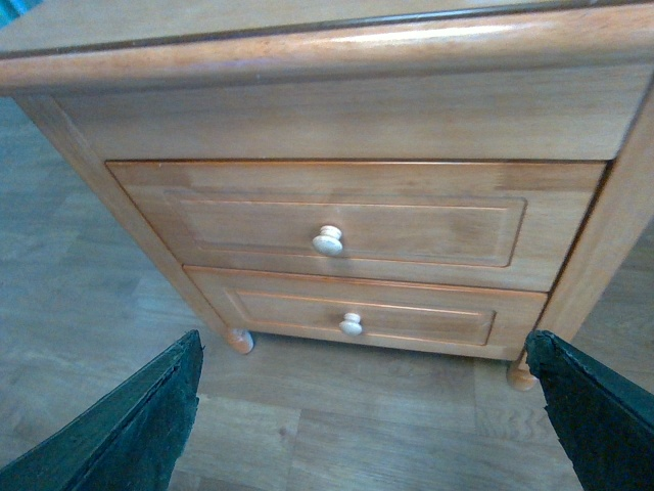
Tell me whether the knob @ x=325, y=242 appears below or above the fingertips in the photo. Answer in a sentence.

In the photo, the knob @ x=325, y=242 is above the fingertips.

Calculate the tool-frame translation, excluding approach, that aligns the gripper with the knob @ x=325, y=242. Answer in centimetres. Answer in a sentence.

Move the gripper 1.0 cm to the left and 9.0 cm down.

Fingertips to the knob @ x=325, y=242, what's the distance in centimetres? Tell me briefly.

Looks like 23.1 cm.

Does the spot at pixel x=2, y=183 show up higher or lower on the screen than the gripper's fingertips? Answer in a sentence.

The spot at pixel x=2, y=183 is higher in the image.

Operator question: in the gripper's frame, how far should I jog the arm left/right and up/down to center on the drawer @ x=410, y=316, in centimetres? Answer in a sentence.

Move the gripper 7.9 cm to the right and 20.8 cm down.

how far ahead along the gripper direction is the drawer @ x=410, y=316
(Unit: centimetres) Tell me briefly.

Roughly 26.4 cm ahead of the tips.

